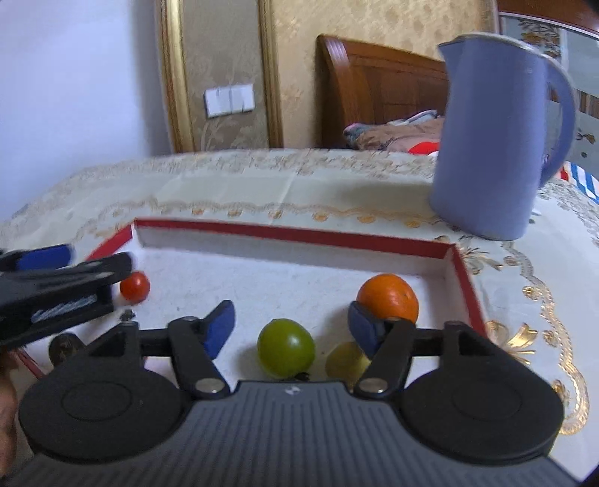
### Work out how far the orange mandarin @ (x=388, y=298) is from the camera's viewpoint. Tell me briefly.
Close to 13.8 cm.

### I want to know how far the green tomato @ (x=286, y=347) is from the camera. Tell me briefly.
About 13.6 cm.

### Looking at this photo, is the surface at (x=252, y=119) or the lavender jug @ (x=494, y=142) farther from where the picture was taken? Answer in a sentence.
It would be the surface at (x=252, y=119).

### What depth does the camera see the cream tablecloth @ (x=262, y=187) at? Tell me briefly.
40.1 cm.

